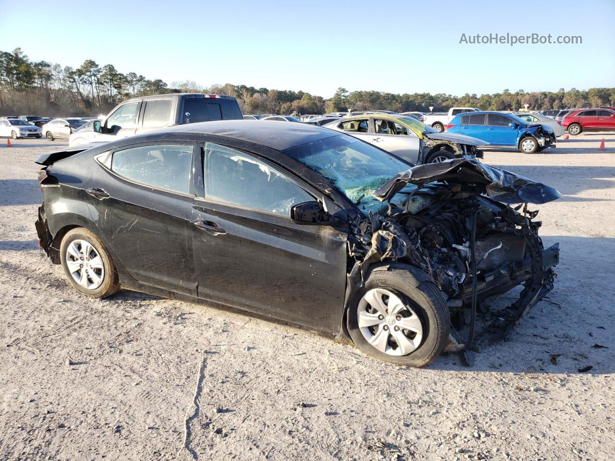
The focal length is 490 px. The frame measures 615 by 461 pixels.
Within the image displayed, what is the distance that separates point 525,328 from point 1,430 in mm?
3870

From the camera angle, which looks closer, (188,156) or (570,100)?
(188,156)

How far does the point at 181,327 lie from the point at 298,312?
1157 millimetres

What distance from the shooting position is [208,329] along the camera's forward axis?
421 cm

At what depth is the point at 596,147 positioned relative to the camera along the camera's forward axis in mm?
21531

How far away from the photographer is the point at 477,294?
3840 millimetres

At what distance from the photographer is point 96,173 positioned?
4695 millimetres

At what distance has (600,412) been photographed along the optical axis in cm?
300

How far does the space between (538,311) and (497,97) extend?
254 feet

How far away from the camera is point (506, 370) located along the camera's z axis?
11.5 ft

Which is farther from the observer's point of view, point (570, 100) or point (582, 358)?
point (570, 100)

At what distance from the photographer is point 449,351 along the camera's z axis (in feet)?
11.5

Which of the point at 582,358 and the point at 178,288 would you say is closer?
the point at 582,358

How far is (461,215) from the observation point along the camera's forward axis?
4.22 metres

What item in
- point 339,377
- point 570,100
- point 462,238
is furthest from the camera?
point 570,100

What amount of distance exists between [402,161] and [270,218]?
2.01 m

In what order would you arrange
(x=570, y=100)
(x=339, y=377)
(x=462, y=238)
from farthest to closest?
(x=570, y=100), (x=462, y=238), (x=339, y=377)

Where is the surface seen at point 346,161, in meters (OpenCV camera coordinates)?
(0.35, -0.62, 4.38)

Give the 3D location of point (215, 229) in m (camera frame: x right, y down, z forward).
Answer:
(-0.74, -0.01, 3.95)

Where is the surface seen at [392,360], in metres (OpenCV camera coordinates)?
(0.62, 0.96, 3.59)

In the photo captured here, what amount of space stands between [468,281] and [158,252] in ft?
8.55

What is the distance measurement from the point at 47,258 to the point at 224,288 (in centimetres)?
321

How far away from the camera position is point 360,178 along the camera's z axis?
422 centimetres
